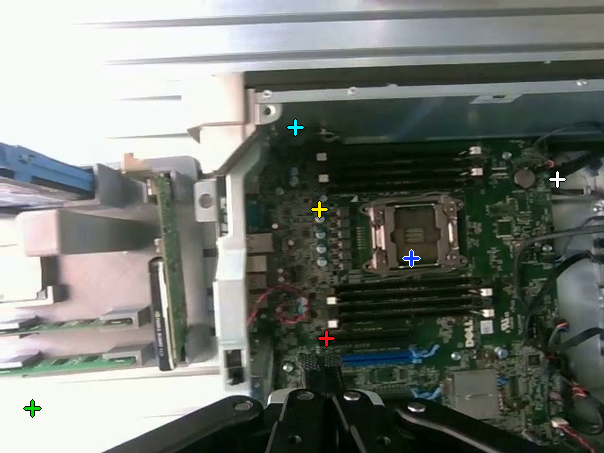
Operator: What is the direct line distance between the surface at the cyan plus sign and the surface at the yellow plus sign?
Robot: 9.3 centimetres.
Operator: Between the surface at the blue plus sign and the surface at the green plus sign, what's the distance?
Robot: 40.6 centimetres.
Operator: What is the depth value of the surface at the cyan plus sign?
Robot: 29.7 centimetres.
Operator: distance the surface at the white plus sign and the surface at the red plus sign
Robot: 28.9 centimetres.
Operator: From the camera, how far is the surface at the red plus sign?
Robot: 35.4 centimetres.
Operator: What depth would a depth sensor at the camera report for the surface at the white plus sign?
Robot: 38.1 centimetres.
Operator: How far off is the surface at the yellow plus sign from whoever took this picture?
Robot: 36.3 centimetres.
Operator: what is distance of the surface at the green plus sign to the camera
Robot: 36.8 centimetres.
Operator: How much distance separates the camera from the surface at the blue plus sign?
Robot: 36.1 centimetres.
